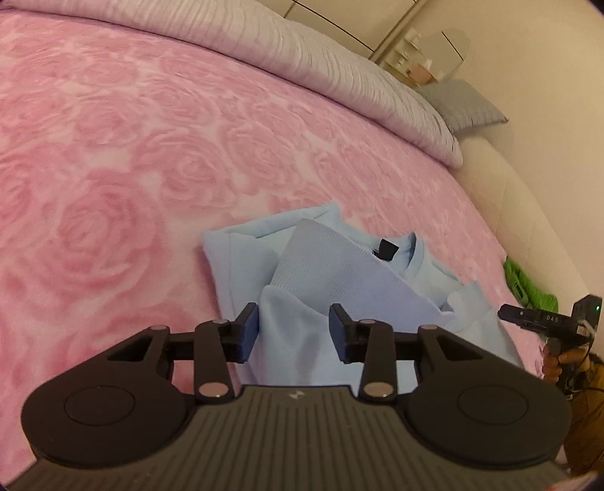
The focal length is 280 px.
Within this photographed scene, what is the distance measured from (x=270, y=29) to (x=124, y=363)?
2.493 feet

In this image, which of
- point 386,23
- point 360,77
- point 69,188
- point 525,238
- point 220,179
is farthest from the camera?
point 386,23

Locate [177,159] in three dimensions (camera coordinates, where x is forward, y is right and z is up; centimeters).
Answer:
(26.4, -12.2, 8.7)

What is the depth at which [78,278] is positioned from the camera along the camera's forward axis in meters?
0.140

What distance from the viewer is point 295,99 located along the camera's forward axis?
1.861ft

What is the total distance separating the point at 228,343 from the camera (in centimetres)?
9.5

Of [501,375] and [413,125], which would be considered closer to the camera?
[501,375]

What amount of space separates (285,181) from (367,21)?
204.5 cm

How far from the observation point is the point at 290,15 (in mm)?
1429

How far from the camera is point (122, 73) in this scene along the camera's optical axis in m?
0.301

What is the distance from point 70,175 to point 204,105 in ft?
0.782

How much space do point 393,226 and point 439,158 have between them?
0.823 m

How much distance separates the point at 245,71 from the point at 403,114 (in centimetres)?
58.7

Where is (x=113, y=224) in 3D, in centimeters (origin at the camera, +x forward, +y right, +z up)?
(18.0, -13.7, 1.4)

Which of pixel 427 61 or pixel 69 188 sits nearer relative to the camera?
pixel 69 188

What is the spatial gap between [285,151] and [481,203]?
104.5cm

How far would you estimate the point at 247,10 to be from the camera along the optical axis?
54.8 centimetres

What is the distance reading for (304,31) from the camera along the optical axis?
0.697 meters

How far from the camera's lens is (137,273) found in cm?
17.0

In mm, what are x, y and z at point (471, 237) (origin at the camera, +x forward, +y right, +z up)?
(726, 528, 16)

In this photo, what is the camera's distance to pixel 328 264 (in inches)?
7.56

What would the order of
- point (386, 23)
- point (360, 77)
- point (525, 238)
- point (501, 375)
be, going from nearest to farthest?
point (501, 375)
point (360, 77)
point (525, 238)
point (386, 23)

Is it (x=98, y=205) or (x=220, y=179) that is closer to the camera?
(x=98, y=205)
